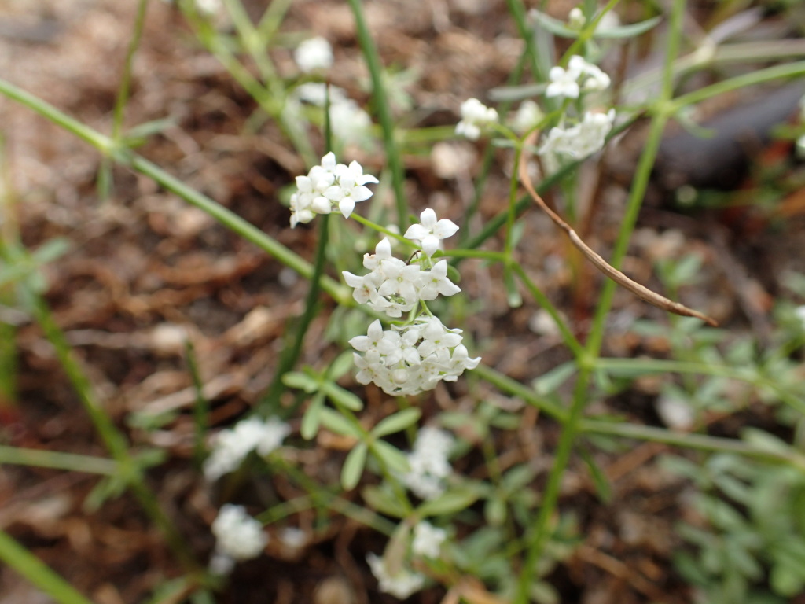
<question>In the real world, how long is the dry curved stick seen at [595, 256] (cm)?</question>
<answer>1.7 cm.</answer>
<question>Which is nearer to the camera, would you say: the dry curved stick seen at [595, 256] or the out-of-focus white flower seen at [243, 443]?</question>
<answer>The dry curved stick.</answer>
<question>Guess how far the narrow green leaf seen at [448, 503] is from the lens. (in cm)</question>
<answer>7.8 cm.</answer>
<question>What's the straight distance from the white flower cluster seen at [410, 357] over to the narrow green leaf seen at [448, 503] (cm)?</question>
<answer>2.3 cm.</answer>
